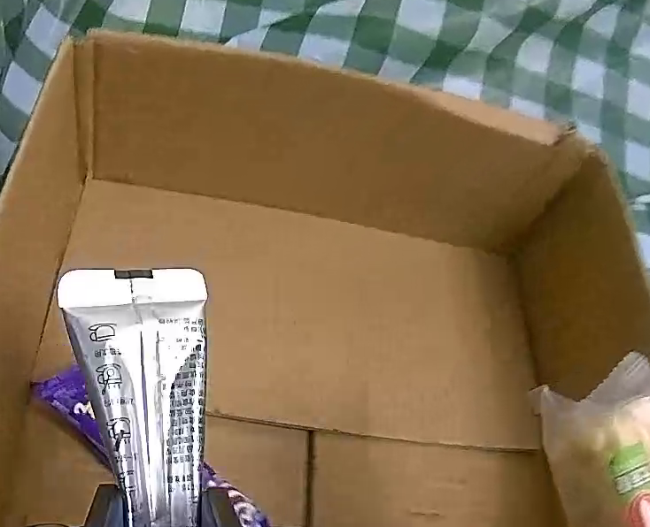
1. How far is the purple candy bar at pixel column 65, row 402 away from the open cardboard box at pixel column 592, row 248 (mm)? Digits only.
270
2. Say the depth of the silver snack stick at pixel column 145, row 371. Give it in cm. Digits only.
14.0
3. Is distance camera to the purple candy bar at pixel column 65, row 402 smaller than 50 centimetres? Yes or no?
yes
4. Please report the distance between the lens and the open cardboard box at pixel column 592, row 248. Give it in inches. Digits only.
13.0
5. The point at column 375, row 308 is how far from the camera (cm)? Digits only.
35.6
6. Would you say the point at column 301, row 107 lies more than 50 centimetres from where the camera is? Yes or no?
no
